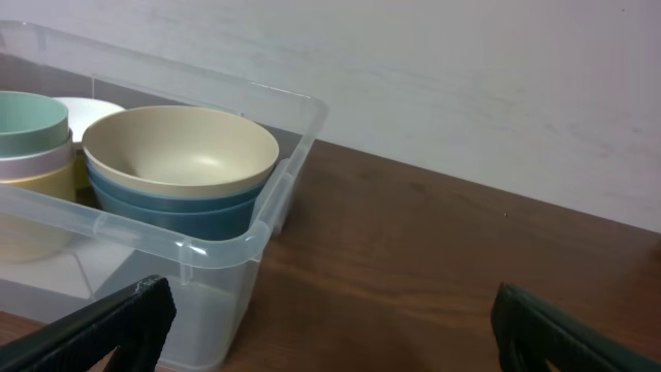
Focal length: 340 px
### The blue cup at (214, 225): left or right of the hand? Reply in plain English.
To reach the blue cup at (214, 225), the hand has to go left.

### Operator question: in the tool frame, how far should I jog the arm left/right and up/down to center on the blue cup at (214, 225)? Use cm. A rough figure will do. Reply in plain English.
The alignment correction needed for the blue cup at (214, 225) in the end effector's frame is 9 cm to the left and 7 cm down.

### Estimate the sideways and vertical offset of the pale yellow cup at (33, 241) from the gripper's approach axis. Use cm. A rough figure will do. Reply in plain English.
To center the pale yellow cup at (33, 241) on the tool axis, the gripper moves 15 cm to the left and 3 cm down.

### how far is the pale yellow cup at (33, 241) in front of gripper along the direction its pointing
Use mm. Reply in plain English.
To be level with the pale yellow cup at (33, 241), the gripper must still advance 73 mm.

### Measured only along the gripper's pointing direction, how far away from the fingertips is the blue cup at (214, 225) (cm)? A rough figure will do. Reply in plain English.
Counting only the direction the gripper points, the blue cup at (214, 225) is ahead of the jaw tips by 16 cm.

